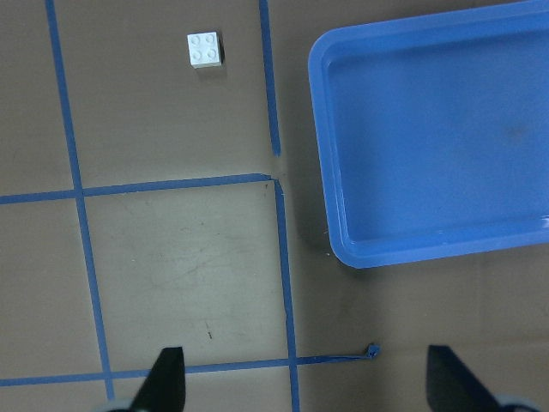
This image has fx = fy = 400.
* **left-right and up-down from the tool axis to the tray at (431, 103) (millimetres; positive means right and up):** [165, 143]
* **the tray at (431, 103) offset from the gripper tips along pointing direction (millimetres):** 320
